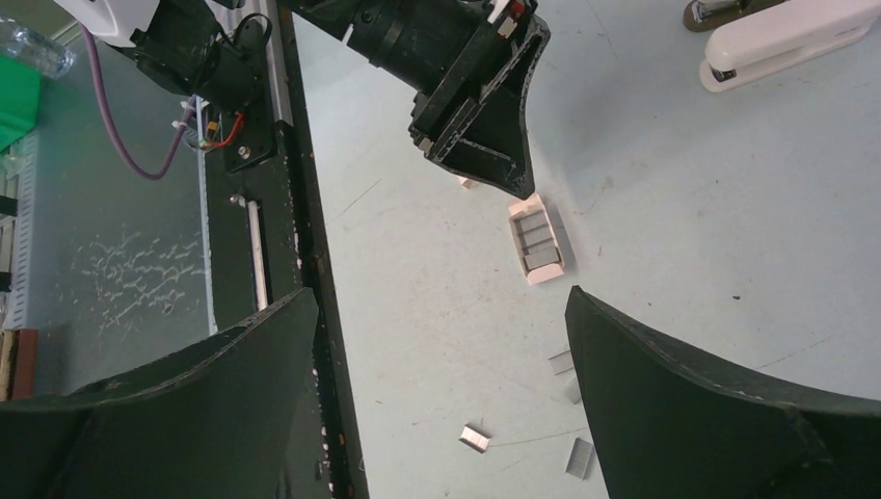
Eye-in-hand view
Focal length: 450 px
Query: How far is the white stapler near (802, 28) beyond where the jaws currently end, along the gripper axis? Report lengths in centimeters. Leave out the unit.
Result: 21.6
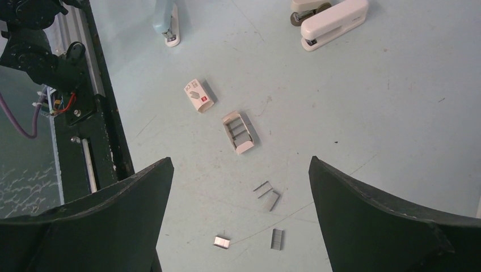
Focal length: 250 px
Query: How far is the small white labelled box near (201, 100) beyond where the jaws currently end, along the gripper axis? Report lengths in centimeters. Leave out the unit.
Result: 22.3
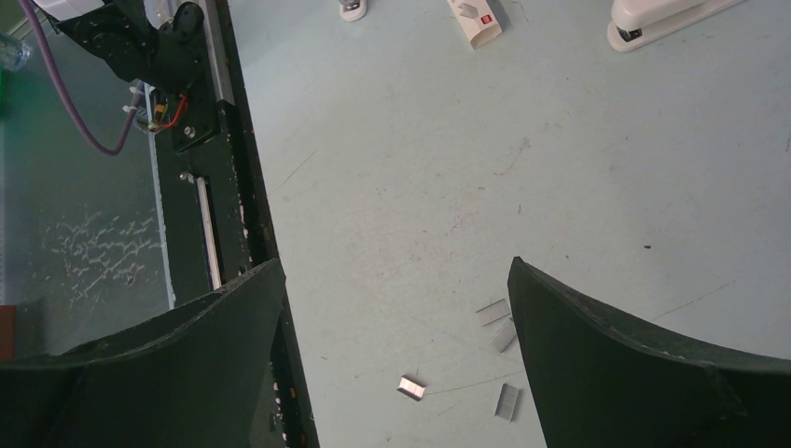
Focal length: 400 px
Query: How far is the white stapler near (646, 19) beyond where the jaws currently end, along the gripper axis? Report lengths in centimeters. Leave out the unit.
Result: 21.2
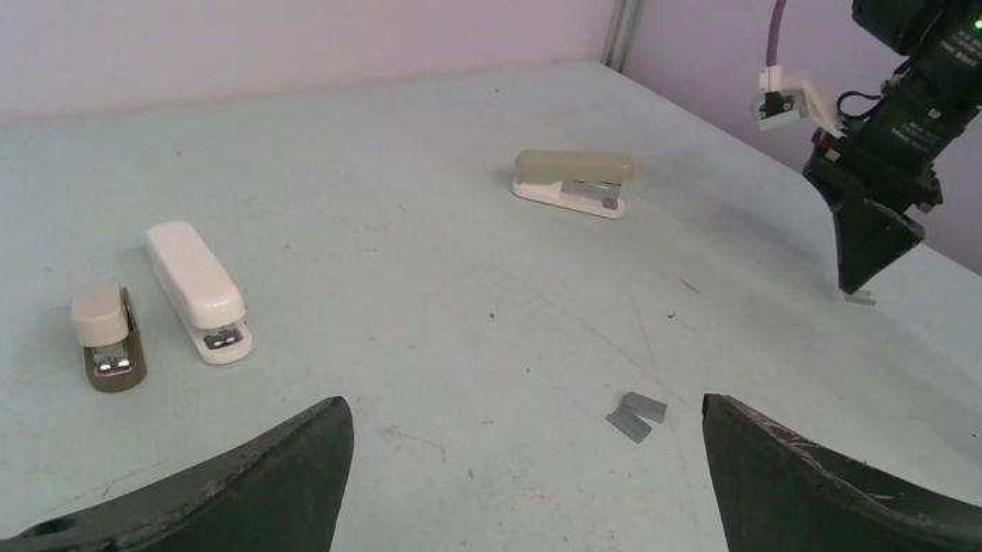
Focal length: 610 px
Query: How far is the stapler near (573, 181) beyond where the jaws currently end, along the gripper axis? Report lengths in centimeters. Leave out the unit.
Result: 37.9
